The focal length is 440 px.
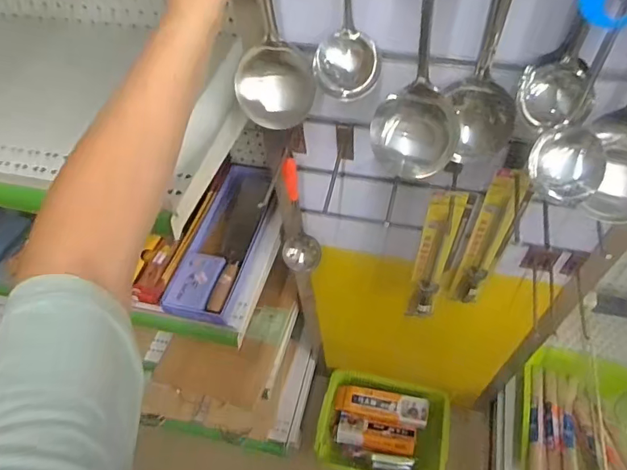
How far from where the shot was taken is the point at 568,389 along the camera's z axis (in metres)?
1.191

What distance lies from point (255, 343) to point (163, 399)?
0.441 metres

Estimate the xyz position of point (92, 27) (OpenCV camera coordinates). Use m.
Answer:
(-0.369, -0.347, 0.766)

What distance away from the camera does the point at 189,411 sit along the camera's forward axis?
4.241 ft

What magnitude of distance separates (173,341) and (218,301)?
38.9 cm

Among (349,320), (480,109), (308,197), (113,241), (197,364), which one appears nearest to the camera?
(113,241)

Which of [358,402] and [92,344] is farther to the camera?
[358,402]

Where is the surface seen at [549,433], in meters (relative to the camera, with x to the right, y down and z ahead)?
(0.602, 0.507, 1.099)

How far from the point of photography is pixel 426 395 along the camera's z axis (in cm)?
132.1

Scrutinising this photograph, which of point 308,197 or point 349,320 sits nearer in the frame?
point 308,197

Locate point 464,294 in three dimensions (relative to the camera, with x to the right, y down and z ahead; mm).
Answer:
(268, 106, 775)

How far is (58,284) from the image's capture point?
28.6 cm

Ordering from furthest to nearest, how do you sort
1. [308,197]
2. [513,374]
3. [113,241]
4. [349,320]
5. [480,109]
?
[349,320] > [513,374] > [308,197] > [480,109] > [113,241]

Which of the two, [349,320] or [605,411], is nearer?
[605,411]

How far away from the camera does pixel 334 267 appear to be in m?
1.444

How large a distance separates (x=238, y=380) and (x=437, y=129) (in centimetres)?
80.5

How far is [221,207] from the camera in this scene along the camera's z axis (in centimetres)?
90.2

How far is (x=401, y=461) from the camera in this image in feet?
4.218

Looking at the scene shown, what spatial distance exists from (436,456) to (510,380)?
303 millimetres

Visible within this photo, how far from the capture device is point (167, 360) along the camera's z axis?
106.0 cm

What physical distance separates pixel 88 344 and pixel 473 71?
0.452 metres

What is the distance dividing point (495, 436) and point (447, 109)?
1138 millimetres

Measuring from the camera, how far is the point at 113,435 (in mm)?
276
